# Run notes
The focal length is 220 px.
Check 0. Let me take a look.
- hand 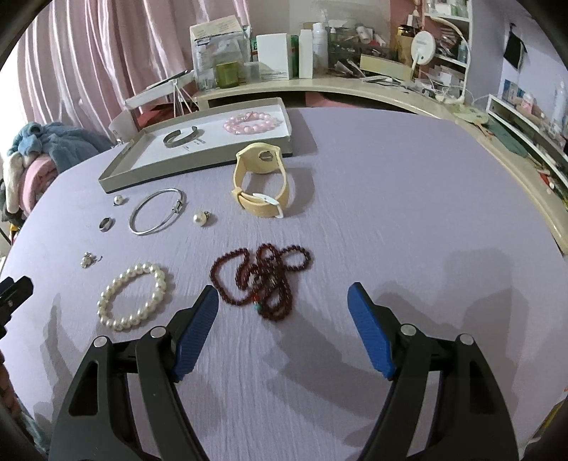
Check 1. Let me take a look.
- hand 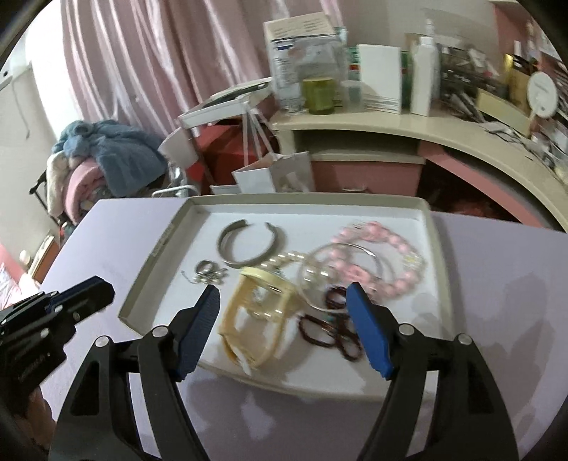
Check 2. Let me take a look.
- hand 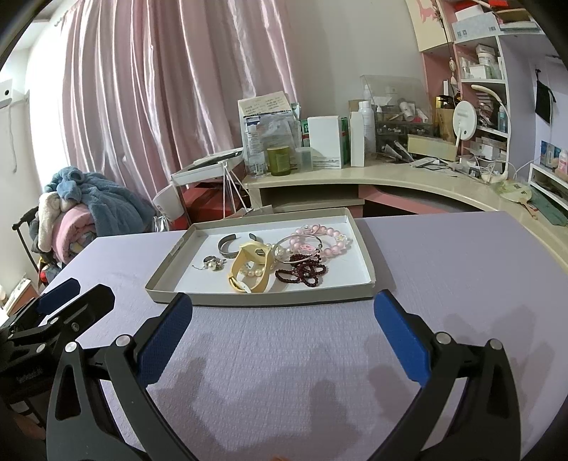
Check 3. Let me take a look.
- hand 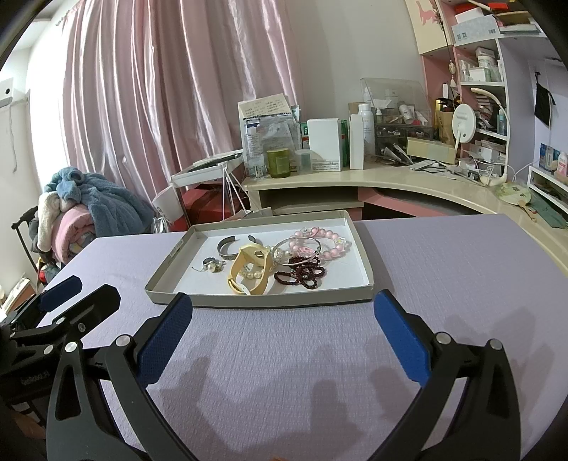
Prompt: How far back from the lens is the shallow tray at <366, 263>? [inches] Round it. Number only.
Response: 10

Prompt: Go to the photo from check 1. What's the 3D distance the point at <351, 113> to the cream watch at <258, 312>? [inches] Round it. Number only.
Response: 20

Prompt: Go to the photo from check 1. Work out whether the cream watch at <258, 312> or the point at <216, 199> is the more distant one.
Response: point at <216, 199>

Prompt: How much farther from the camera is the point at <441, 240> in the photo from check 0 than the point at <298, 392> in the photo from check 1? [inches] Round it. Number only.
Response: 2

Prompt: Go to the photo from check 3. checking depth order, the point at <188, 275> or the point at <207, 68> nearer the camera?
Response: point at <188, 275>

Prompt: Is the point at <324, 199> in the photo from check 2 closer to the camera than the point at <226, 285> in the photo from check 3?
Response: no

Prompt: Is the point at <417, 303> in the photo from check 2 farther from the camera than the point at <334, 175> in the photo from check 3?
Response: no

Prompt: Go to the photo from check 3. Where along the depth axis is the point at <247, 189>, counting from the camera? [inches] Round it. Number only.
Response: 27

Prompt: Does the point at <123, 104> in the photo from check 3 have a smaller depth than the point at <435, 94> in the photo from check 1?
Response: no

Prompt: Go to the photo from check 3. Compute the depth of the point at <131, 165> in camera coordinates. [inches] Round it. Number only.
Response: 40

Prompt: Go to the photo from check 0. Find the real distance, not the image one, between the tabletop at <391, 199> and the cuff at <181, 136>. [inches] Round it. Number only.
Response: 14

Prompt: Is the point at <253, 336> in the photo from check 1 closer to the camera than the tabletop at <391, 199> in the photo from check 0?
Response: yes

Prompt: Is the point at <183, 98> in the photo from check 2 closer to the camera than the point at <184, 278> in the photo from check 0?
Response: no

